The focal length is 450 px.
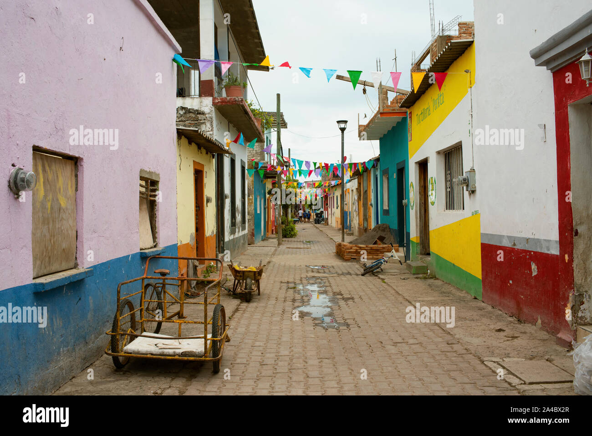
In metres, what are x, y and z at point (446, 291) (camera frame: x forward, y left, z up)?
(8.79, -2.91, -1.43)

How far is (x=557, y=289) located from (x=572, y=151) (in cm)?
161

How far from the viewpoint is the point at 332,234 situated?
30.0 metres

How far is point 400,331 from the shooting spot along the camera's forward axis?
243 inches

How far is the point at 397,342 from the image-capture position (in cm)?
566

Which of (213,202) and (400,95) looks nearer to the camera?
(213,202)

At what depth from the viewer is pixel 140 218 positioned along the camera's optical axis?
7008 mm

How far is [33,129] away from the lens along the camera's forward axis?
148 inches

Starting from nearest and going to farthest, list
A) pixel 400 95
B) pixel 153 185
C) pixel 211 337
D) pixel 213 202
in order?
pixel 211 337, pixel 153 185, pixel 213 202, pixel 400 95

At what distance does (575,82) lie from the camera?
4.87m

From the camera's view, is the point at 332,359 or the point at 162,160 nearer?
the point at 332,359

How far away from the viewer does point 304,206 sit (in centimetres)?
7356

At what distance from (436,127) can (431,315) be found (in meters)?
4.85

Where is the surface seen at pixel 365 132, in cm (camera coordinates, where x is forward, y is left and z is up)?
(1574, -241, 297)

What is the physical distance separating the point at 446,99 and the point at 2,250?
8.39m

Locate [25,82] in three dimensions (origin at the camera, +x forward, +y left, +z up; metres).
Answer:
(3.63, 2.16, 1.09)

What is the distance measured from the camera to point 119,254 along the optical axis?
566cm

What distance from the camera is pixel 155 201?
745 cm

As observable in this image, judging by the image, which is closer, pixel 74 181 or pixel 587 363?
pixel 587 363

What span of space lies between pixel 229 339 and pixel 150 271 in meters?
2.64

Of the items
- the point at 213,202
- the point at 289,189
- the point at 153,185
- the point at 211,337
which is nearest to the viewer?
the point at 211,337

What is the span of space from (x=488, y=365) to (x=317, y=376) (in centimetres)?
179

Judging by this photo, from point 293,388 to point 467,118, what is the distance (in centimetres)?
610
